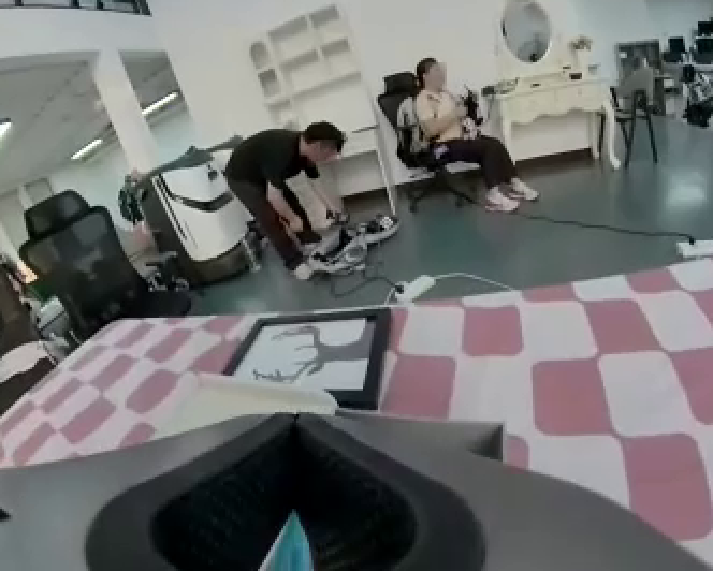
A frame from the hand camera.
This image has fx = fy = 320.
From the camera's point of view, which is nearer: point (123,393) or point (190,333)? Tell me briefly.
Going with point (123,393).
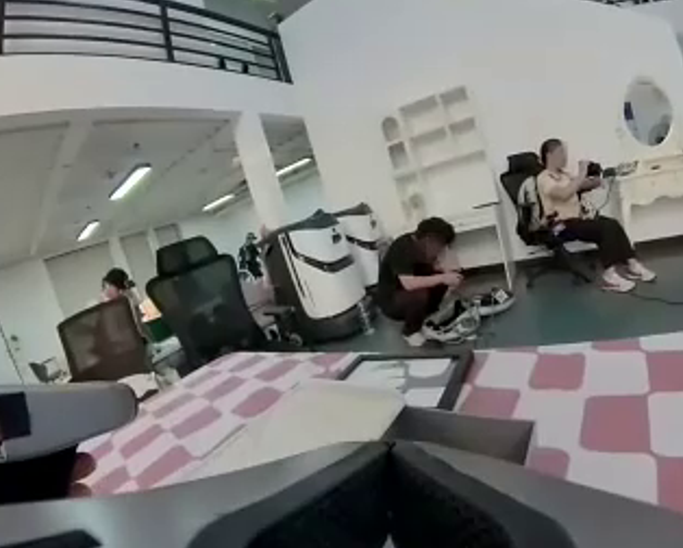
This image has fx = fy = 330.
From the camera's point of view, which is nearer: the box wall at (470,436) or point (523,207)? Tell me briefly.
Going with the box wall at (470,436).
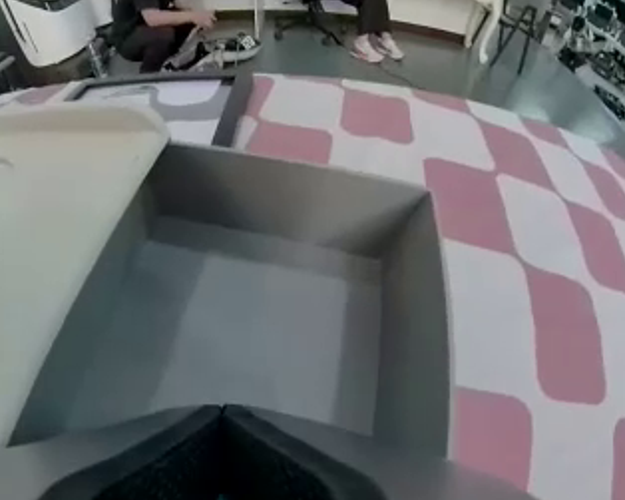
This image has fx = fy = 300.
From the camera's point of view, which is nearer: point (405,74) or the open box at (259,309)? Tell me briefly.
Going with the open box at (259,309).
